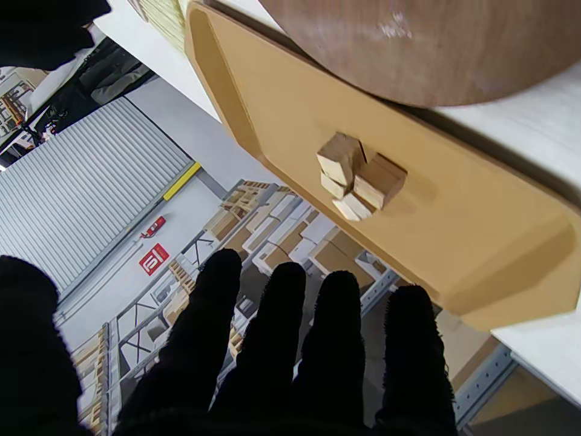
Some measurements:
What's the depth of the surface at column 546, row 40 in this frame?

126 mm

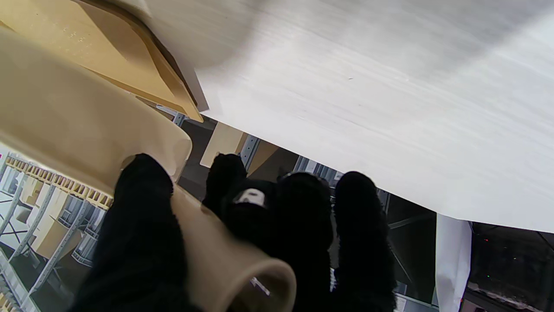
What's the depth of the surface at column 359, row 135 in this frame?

279 mm

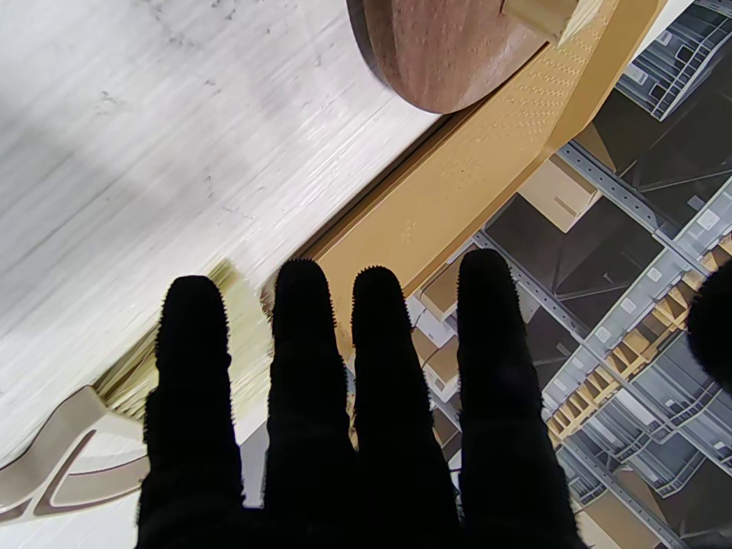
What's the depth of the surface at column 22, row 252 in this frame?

102 mm

